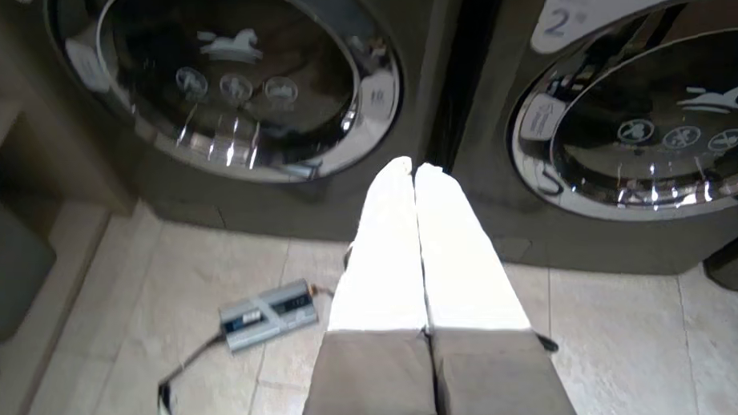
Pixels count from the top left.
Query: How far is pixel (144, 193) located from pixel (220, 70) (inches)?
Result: Around 21.3 in
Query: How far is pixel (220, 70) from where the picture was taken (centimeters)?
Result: Around 84.0 cm
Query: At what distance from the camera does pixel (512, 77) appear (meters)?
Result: Around 0.783 m
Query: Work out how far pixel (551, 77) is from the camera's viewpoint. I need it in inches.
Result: Around 30.4 in
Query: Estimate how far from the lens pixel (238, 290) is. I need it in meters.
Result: Around 1.294 m
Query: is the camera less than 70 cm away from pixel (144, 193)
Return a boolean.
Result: False
